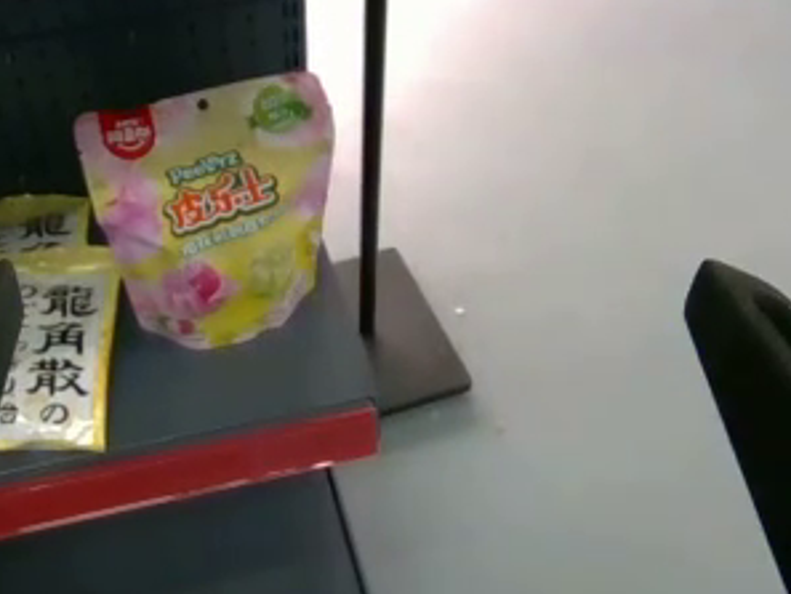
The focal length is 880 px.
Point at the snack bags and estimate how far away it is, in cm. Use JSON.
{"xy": [206, 203], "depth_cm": 61.4}
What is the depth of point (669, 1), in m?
1.840
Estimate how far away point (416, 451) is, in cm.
120.5
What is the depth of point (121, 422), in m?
0.656
